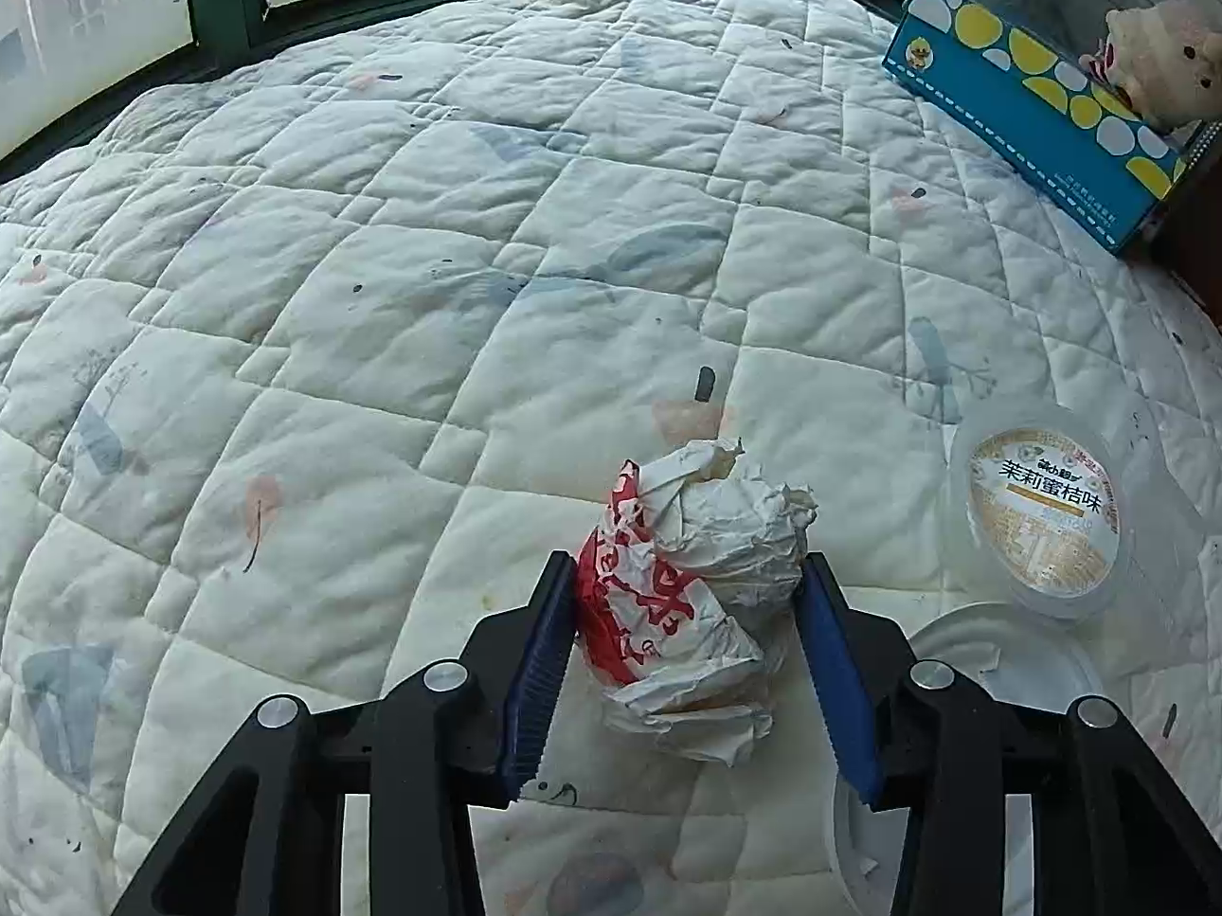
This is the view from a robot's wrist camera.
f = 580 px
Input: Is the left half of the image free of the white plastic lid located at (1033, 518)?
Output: Yes
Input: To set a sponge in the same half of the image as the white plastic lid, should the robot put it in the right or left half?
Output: Right
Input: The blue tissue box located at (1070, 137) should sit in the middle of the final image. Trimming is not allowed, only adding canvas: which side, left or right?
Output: Right
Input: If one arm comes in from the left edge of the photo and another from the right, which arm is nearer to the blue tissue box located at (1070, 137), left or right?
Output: Right
